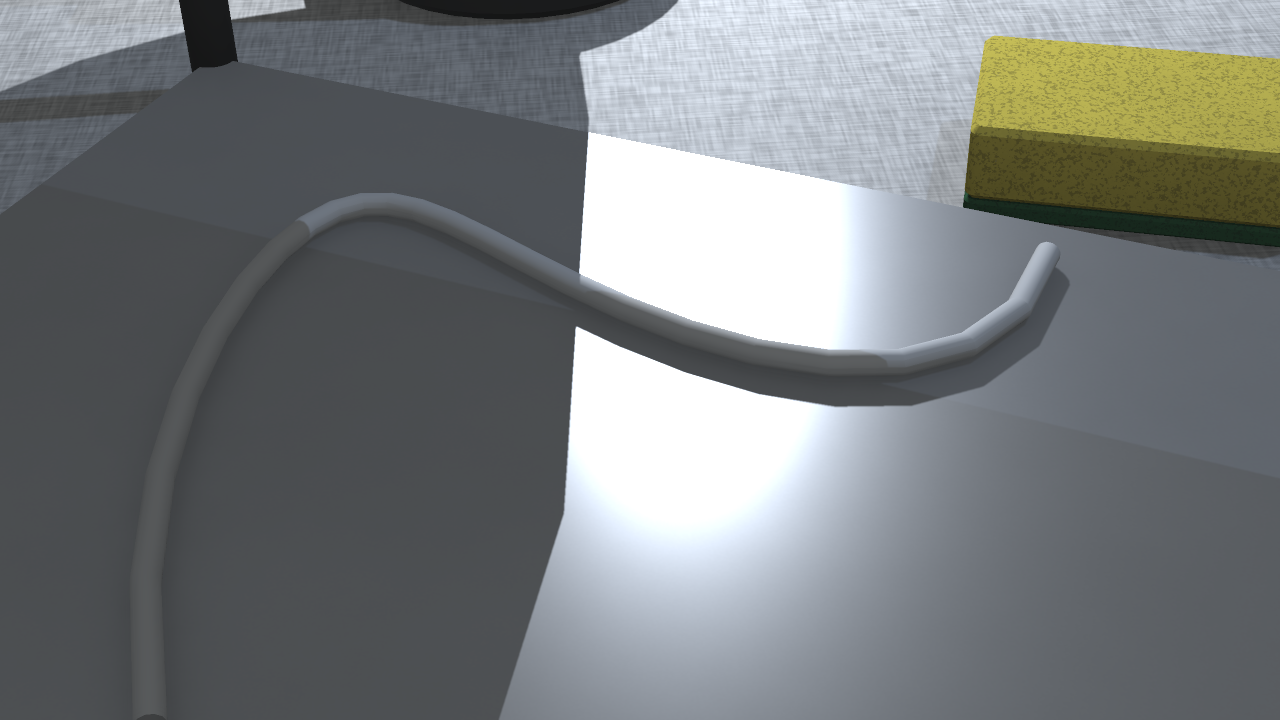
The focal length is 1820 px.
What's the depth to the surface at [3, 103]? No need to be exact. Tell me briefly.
About 24 inches.
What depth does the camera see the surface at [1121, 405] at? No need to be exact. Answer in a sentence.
It's 18 inches away.
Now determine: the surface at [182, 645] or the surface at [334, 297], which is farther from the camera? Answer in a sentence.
That's the surface at [334, 297].
